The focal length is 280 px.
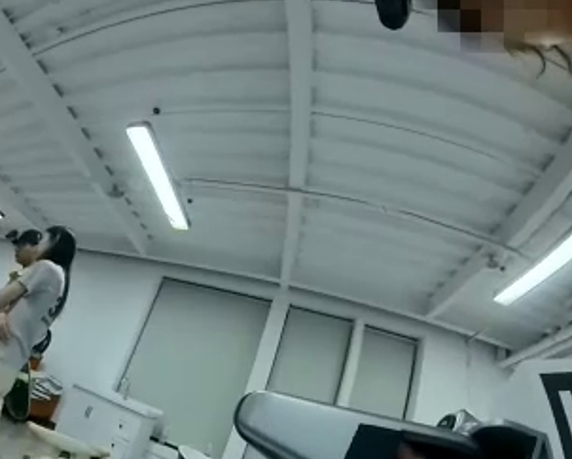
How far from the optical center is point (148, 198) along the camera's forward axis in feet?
9.965

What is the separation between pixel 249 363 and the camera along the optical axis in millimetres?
3174

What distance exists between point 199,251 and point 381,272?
2212mm

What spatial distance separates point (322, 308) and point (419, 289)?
113.7cm

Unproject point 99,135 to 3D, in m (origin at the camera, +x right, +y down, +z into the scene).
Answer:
(-1.608, -0.994, 2.371)

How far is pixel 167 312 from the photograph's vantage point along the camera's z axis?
3468mm

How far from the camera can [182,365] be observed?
306.0 cm

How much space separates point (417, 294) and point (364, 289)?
61.8cm

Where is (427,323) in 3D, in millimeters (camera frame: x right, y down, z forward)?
(1798, 1026, 3561)

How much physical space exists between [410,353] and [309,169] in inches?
99.15

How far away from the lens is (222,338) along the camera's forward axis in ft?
10.916

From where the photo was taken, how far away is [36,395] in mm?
1995

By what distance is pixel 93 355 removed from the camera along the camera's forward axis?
2906 mm

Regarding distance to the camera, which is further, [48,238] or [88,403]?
[88,403]

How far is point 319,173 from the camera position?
2.513 m

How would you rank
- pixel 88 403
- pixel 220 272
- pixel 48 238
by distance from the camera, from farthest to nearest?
1. pixel 220 272
2. pixel 88 403
3. pixel 48 238

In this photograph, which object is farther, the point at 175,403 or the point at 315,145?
the point at 175,403

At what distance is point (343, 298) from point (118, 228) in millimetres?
3143

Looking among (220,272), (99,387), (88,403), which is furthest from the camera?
(220,272)

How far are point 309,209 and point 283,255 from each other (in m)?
0.623

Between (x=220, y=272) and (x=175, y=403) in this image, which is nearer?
(x=175, y=403)

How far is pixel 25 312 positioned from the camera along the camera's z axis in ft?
2.558

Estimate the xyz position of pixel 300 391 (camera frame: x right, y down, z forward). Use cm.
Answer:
(26.7, 178.7, 301.7)
